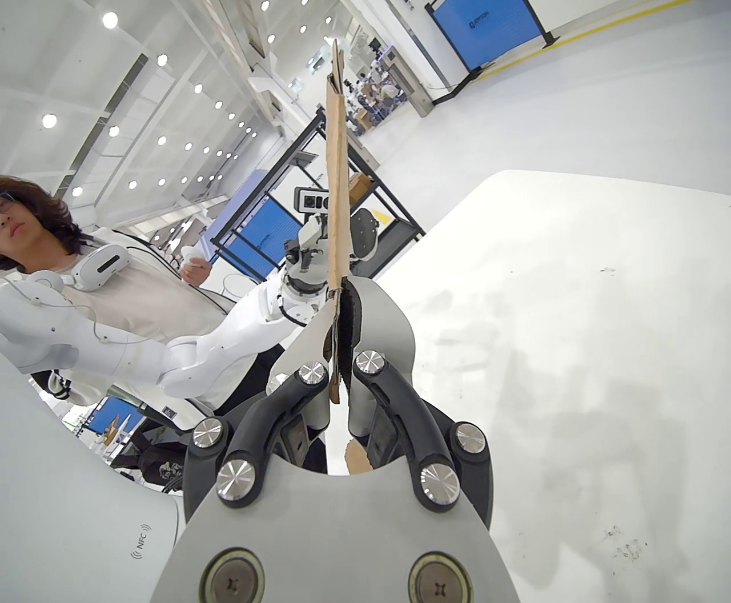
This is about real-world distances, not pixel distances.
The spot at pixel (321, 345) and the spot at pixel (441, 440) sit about 51 mm from each other.
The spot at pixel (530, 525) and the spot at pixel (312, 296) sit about 346 mm from each other.
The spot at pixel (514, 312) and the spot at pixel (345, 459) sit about 325 mm from each other.
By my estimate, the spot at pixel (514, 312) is 345 mm from the camera.
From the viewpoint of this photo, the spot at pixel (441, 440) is 66 mm away.
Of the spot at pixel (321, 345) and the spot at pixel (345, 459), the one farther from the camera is the spot at pixel (345, 459).
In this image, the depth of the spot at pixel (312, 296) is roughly 406 mm.
